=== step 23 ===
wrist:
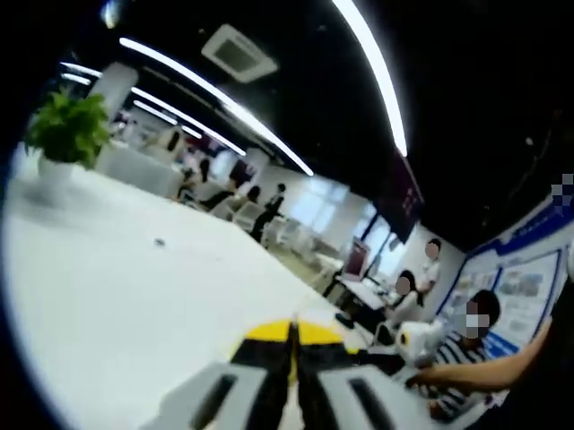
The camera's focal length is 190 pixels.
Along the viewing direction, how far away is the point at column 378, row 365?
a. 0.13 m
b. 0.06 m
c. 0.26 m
c
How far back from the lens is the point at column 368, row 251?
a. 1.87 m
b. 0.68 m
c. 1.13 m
c
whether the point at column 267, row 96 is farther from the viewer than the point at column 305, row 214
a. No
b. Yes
a
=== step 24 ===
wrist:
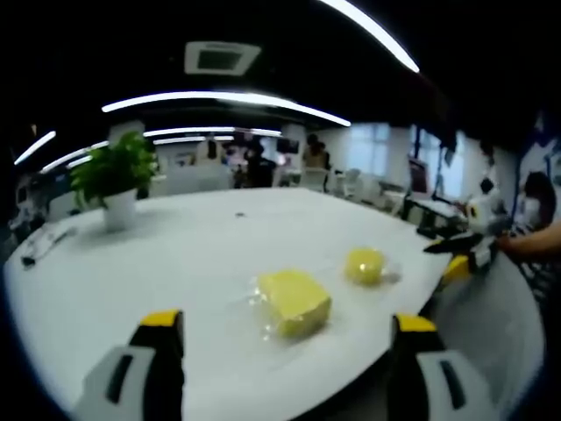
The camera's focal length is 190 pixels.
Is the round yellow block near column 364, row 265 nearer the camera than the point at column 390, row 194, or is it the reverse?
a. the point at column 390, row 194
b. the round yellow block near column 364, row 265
b
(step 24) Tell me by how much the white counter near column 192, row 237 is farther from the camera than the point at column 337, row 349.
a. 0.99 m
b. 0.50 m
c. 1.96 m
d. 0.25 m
d
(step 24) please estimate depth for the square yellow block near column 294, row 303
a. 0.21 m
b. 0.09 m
a
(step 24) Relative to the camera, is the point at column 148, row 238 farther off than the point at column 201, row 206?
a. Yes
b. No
b
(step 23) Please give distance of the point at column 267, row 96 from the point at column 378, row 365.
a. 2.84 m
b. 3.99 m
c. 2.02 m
b
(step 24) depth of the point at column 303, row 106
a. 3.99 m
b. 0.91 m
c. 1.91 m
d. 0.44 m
a
